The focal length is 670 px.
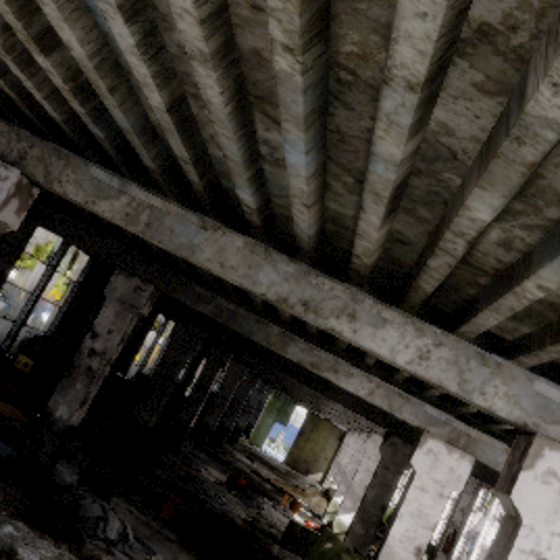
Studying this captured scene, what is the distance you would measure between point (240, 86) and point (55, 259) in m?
13.0

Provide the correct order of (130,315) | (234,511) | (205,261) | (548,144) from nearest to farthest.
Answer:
1. (548,144)
2. (205,261)
3. (130,315)
4. (234,511)

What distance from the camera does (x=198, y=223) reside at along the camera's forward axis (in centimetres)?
624

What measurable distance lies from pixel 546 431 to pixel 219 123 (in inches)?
145

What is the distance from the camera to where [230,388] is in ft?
97.8

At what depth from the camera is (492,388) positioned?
593 centimetres

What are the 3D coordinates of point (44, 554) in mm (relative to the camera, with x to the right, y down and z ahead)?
(-3134, 3549, 8782)

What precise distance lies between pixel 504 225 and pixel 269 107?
60.1 inches

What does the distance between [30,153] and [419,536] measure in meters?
8.47

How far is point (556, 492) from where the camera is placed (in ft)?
18.7

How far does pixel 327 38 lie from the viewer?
2.95 m

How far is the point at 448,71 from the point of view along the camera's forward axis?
284cm

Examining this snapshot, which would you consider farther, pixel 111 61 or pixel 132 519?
pixel 132 519

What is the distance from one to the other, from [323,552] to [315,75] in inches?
384

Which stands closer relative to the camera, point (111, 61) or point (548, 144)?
point (548, 144)

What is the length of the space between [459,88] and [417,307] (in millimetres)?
3588

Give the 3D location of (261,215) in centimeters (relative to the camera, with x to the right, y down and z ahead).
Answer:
(-21, -62, 607)

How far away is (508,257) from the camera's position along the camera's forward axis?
4.58 metres

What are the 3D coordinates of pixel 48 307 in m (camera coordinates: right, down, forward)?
(-11.97, 1.30, 33.04)

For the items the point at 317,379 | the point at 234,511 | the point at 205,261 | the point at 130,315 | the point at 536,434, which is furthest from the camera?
the point at 234,511

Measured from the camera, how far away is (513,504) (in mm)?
5748

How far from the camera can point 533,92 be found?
246 centimetres

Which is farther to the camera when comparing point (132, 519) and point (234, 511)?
point (234, 511)
